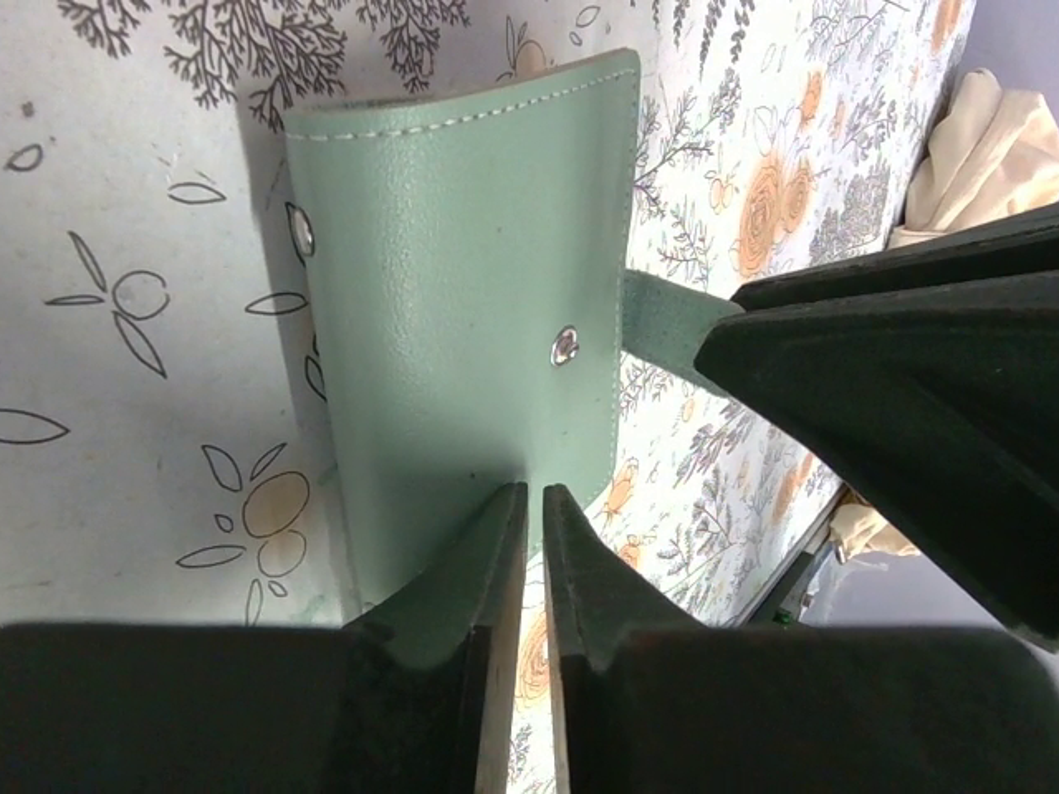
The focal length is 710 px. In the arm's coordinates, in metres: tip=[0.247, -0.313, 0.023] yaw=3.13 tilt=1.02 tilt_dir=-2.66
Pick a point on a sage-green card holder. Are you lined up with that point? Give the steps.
Sage-green card holder: at (465, 191)
Going straight down, the gripper lands at: (534, 494)
Error right in the picture ≈ -0.021 m
Error up in the picture ≈ 0.065 m
Picture right, in the arm's axes = (cos(yaw), sin(yaw)) = (cos(3.13), sin(3.13)) = (-1.000, 0.012)
Picture up, in the arm's axes = (-sin(yaw), cos(yaw)) = (-0.012, -1.000)
Move = error right × picture right + error up × picture up = -0.021 × (-1.000, 0.012) + 0.065 × (-0.012, -1.000) = (0.020, -0.065) m
New position = tip + move = (0.247, -0.313) + (0.020, -0.065) = (0.267, -0.378) m
Length of the move = √(0.020² + (-0.065)²) = 0.068 m
Lined up (within 0.02 m)? 0.068 ≥ 0.02, so no
